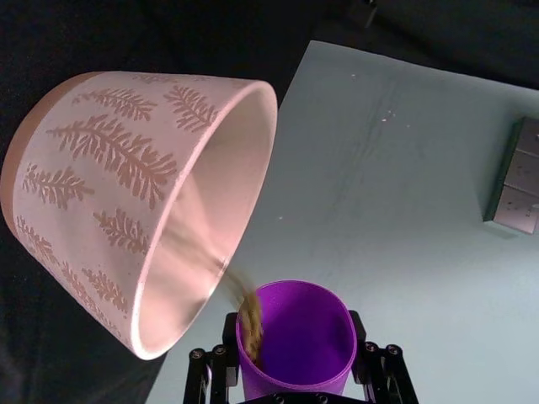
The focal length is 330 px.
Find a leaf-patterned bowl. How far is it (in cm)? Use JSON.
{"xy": [109, 186], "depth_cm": 10.2}
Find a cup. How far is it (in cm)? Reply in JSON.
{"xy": [295, 337], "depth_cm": 16.6}
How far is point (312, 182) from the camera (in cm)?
79.6
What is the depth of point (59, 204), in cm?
11.0
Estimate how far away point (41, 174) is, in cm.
11.5
